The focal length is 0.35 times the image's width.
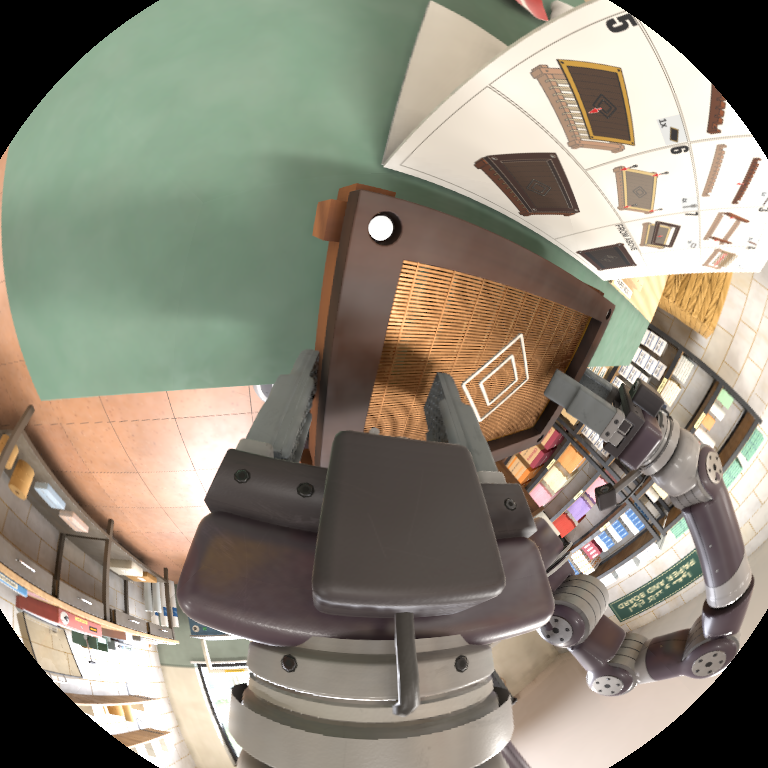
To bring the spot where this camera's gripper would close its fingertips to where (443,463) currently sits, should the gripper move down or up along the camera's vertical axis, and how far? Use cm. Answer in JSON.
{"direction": "down", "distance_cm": 1.8}

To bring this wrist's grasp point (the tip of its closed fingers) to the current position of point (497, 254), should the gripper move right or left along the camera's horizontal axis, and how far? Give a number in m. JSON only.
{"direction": "right", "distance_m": 0.062}

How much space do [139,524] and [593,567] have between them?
403.6 cm

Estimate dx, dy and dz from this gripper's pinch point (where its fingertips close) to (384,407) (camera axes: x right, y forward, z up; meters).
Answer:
(0.006, 0.008, -0.016)

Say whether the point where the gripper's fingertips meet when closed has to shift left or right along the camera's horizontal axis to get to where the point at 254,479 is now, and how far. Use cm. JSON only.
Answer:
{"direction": "left", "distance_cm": 2.9}

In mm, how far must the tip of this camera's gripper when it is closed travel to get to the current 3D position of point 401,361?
20

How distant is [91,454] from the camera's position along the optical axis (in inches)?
32.18

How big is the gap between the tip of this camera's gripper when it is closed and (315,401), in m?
0.041

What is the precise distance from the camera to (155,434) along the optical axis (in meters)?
0.980

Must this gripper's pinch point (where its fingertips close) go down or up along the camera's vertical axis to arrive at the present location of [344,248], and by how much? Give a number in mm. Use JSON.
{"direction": "up", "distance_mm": 49}

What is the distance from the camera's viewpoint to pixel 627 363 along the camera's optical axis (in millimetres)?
701

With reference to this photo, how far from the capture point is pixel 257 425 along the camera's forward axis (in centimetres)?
9.0

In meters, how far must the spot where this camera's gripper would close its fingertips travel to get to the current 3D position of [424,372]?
0.032

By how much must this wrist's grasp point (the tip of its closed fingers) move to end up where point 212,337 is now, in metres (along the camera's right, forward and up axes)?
(-0.123, 0.012, 0.033)

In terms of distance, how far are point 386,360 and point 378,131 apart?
6.43 inches

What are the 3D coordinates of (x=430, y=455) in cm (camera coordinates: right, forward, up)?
(1.0, 5.4, -1.5)

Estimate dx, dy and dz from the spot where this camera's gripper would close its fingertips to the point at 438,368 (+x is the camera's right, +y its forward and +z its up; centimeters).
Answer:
(4.0, 0.8, 0.8)

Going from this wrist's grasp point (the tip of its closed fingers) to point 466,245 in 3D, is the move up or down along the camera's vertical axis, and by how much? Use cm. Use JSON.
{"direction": "up", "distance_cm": 6.0}

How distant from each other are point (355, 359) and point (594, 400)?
0.221 meters

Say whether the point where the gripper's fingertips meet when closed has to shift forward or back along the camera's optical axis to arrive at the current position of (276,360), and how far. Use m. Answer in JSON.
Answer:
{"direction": "forward", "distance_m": 0.047}
